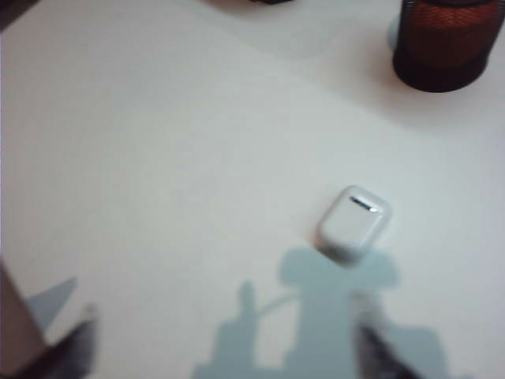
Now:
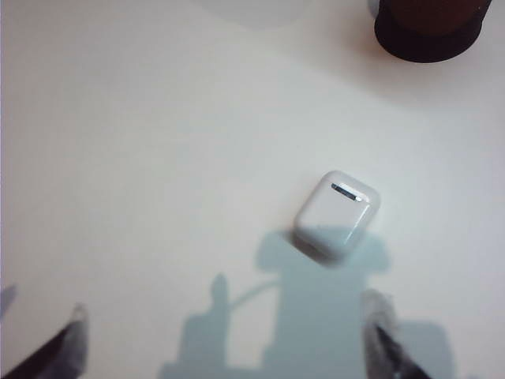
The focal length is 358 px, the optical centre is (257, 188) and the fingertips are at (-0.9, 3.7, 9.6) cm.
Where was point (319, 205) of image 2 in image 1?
[338, 214]
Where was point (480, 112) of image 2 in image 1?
[484, 137]
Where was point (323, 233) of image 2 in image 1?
[342, 238]
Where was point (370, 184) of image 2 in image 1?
[383, 197]
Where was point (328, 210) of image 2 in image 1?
[347, 219]
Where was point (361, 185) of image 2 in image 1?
[376, 199]
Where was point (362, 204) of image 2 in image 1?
[376, 214]
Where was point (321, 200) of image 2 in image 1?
[340, 211]
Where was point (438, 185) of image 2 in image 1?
[444, 199]
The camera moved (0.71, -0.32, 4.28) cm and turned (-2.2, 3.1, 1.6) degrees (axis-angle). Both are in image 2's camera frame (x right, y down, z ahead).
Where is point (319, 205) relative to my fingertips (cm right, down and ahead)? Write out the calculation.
Same point in image 1: (338, 214)
Lens distortion: small
Without the rotation = (338, 214) rotated by (2.2, -3.1, -1.6) degrees = (318, 198)
Shift in y = 198 - 205 = -7 px, too small to triangulate
Estimated depth ≈ 23.8 cm
Right of the camera = (x - centre x) * depth / focal length = (319 - 257) * 23.8 / 358 = 4.1 cm
Down from the camera = (y - centre y) * depth / focal length = (205 - 188) * 23.8 / 358 = 1.1 cm
Offset = (right, down, depth) - fingertips = (4.1, 1.1, 23.8) - (-0.9, 3.7, 9.6) = (5.0, -2.6, 14.2) cm
Between the fingers? no
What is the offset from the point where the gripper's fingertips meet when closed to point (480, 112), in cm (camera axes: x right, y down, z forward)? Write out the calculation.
Same point in image 1: (484, 137)
Lens distortion: small
Without the rotation = (484, 137) rotated by (2.2, -3.1, -1.6) degrees = (457, 119)
Shift in x = 457 - 480 = -23 px
Pixels from centre = 457 - 257 = 200 px
Depth = (focal length * move right - pixels from centre * move ahead) / shift = (358 * 0.71 - 200 * 4.28) / (-23) = (254.18 - 856) / (-23) = -601.82 / (-23) = 26.2 cm
Right of the camera = (x - centre x) * depth / focal length = (480 - 257) * 26.2 / 358 = 16.3 cm
Down from the camera = (y - centre y) * depth / focal length = (112 - 188) * 26.2 / 358 = -5.6 cm
Offset = (right, down, depth) - fingertips = (16.3, -5.6, 26.2) - (-0.9, 3.7, 9.6) = (17.2, -9.3, 16.6) cm
Between the fingers? no
